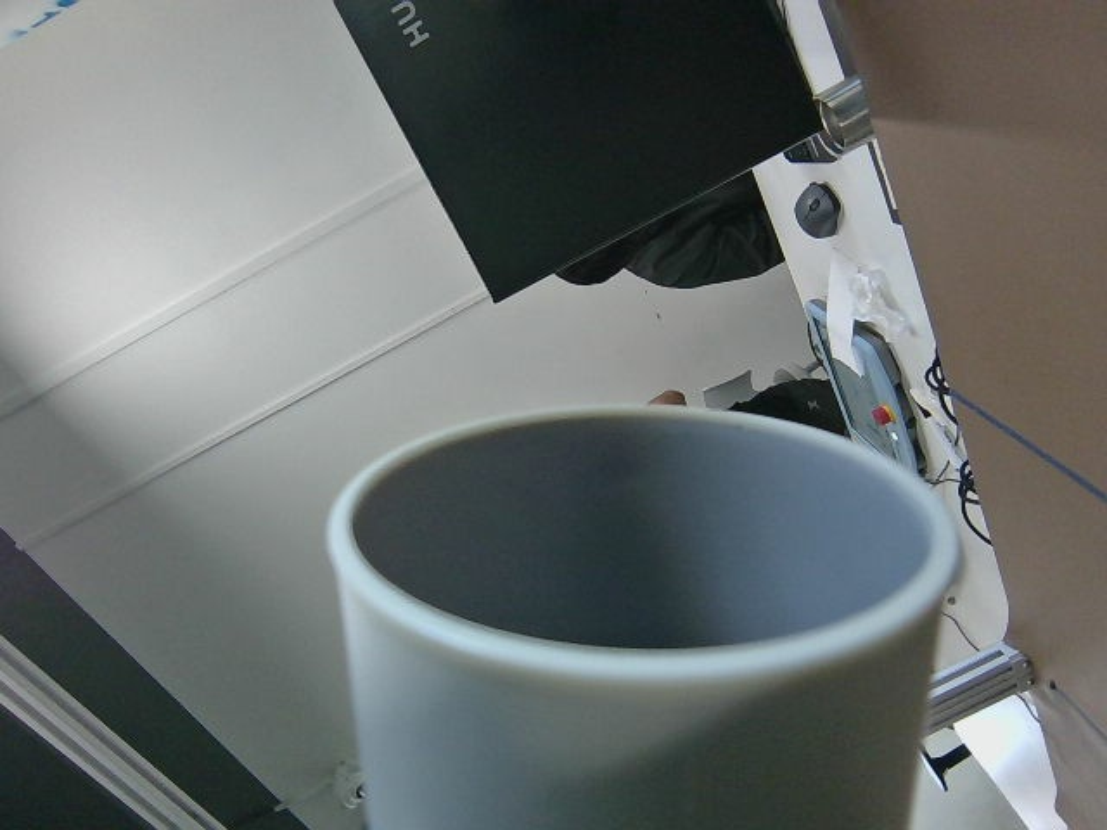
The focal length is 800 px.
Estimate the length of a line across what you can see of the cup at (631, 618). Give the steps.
Real size ≈ 7.5 cm
Edge pixels: (343, 618), (936, 618)
Apparent size = 936 − 343 = 593 px
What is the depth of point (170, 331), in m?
2.690
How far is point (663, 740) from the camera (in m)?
0.080
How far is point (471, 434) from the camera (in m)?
0.133
